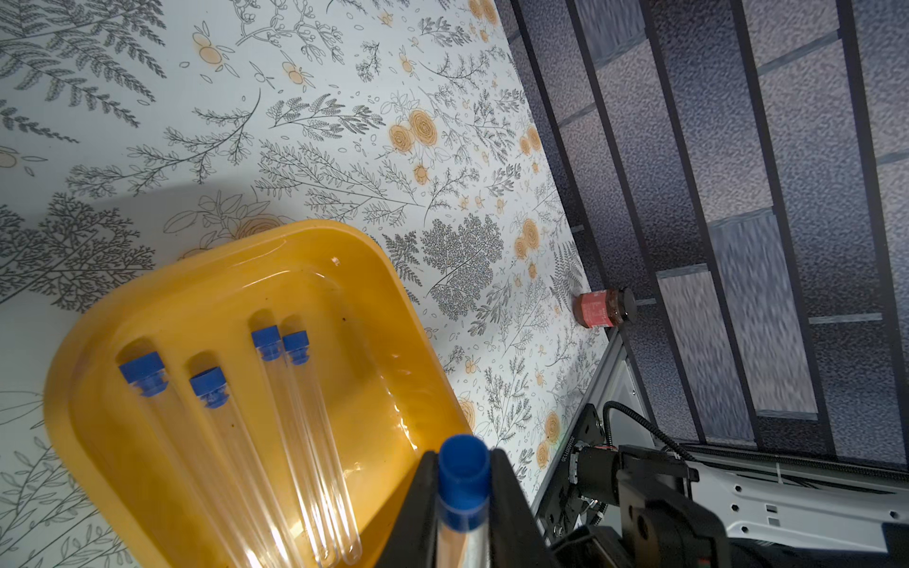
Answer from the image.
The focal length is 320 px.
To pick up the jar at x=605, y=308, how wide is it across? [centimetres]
~5.5 centimetres

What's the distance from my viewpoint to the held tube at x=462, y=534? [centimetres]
~8.2 centimetres

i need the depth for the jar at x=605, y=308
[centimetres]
~50.3 centimetres

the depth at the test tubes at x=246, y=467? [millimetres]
~198 millimetres

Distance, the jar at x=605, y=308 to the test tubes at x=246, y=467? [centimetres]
~47.9 centimetres

